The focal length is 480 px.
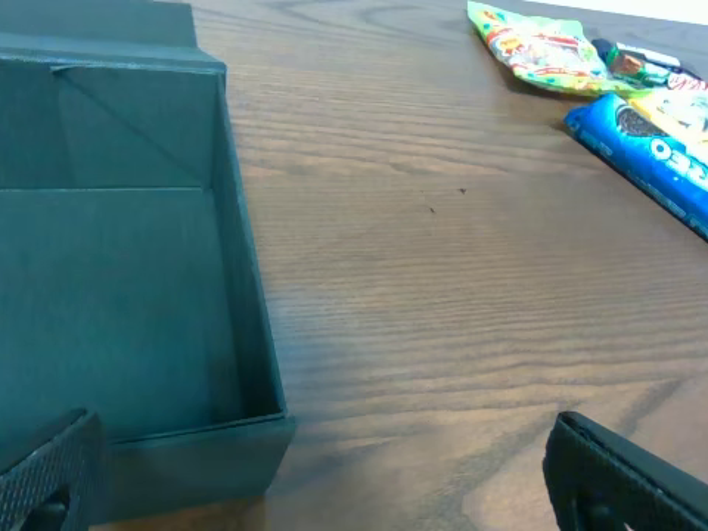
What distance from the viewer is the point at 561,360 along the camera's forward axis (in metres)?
0.28

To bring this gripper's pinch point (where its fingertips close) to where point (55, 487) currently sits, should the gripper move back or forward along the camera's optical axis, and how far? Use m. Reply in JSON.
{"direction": "back", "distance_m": 0.019}

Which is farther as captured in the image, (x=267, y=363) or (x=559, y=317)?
(x=559, y=317)

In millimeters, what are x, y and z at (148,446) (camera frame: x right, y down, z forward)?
(-59, 51, 132)

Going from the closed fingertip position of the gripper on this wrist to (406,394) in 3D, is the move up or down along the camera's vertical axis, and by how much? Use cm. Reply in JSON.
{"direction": "down", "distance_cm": 3.0}

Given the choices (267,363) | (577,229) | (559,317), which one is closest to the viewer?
(267,363)

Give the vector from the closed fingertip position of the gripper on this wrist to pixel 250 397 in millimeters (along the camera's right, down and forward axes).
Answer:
(-36, 21, 103)

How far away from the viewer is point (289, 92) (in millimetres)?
379

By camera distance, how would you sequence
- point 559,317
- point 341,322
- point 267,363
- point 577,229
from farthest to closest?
point 577,229, point 559,317, point 341,322, point 267,363

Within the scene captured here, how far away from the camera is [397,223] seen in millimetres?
316

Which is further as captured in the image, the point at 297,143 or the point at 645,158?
the point at 645,158

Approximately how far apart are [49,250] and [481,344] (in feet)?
0.77

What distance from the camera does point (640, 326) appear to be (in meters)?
0.32

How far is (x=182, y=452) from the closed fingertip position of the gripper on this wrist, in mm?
67

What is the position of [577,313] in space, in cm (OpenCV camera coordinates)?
(13.9, 3.0, 30.8)

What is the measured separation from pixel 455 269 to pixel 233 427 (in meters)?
0.20

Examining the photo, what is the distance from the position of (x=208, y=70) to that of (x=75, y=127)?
0.07 m

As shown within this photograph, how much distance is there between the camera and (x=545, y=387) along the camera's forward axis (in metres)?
0.27

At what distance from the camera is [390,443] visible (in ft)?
0.73

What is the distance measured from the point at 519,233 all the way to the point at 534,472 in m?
0.17

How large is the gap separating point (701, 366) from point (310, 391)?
0.25 m

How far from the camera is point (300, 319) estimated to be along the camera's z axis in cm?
25.1

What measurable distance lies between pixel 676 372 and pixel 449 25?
42.2 centimetres

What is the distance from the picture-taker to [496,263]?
317 mm

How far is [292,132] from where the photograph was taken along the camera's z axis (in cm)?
34.8

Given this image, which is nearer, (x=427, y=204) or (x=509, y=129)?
(x=427, y=204)

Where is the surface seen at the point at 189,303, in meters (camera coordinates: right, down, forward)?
(-0.083, 0.019, 0.237)
